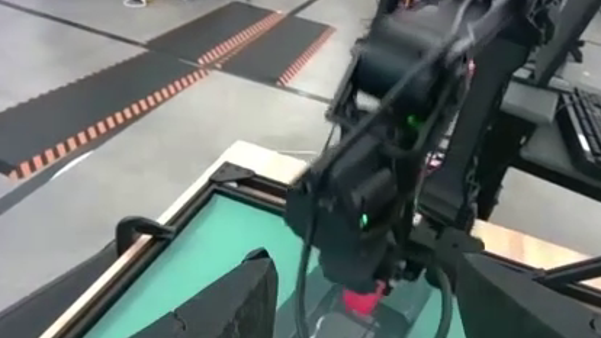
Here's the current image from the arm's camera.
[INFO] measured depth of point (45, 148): 2.26 m
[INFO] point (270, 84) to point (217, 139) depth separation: 0.61 m
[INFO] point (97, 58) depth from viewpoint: 3.08 m
